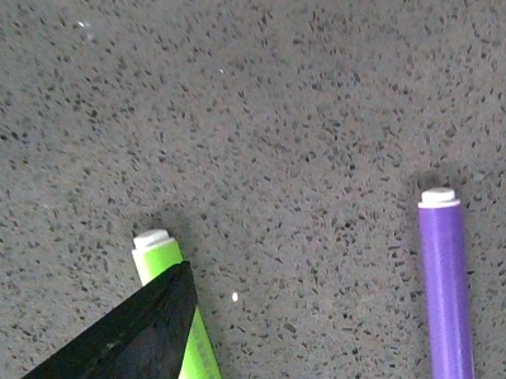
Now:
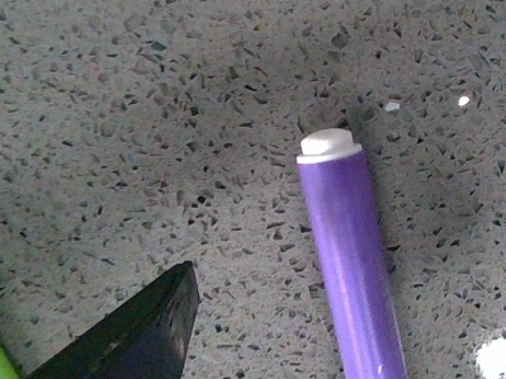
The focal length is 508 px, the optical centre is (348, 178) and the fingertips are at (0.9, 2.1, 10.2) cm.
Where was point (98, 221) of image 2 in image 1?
[277, 232]
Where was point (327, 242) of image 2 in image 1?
[434, 259]
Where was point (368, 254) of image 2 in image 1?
[460, 269]
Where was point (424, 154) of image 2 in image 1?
[496, 211]
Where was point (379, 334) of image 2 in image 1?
[461, 326]
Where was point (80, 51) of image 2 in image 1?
[286, 121]
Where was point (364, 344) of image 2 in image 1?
[450, 331]
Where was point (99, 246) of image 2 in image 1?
[275, 249]
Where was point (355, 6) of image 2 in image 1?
[462, 112]
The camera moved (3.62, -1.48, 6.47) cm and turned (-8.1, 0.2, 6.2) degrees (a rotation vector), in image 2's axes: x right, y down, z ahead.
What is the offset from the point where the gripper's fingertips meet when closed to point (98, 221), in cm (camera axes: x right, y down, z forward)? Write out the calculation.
Match in image 1: (277, 232)
Lens distortion: small
Corrected for the turn = (277, 232) rotated by (8.1, -0.2, -6.2) degrees = (278, 168)
Shift in x = 278 − 98 = 180 px
Pixels from centre = 278 − 348 = -70 px
Depth = (focal length × move right − pixels from centre × move ahead) / shift = (508 × 3.62 − (-70) × 6.47) / 180 = (1838.96 − (-452.9)) / 180 = 2291.86 / 180 = 12.7 cm
Right of the camera = (x − centre x) × depth / focal length = (98 − 348) × 12.7 / 508 = -6.2 cm
Down from the camera = (y − centre y) × depth / focal length = (221 − 178) × 12.7 / 508 = 1.1 cm
From the fingertips = (right, down, depth) − fingertips = (-6.2, 1.1, 12.7) − (0.9, 2.1, 10.2) = (-7.1, -1.0, 2.5) cm
Would the fingertips close on that exact spot? no
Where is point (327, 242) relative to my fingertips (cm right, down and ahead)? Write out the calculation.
Match in image 1: (434, 259)
Lens distortion: small
Corrected for the turn = (434, 259) rotated by (8.1, -0.2, -6.2) degrees = (436, 177)
Shift in x = 436 − 327 = 109 px
Pixels from centre = 436 − 348 = 88 px
Depth = (focal length × move right − pixels from centre × move ahead) / shift = (508 × 3.62 − 88 × 6.47) / 109 = (1838.96 − 569.36) / 109 = 1269.6 / 109 = 11.6 cm
Right of the camera = (x − centre x) × depth / focal length = (327 − 348) × 11.6 / 508 = -0.5 cm
Down from the camera = (y − centre y) × depth / focal length = (242 − 178) × 11.6 / 508 = 1.5 cm
From the fingertips = (right, down, depth) − fingertips = (-0.5, 1.5, 11.6) − (0.9, 2.1, 10.2) = (-1.4, -0.6, 1.4) cm
Would the fingertips close on that exact spot? no
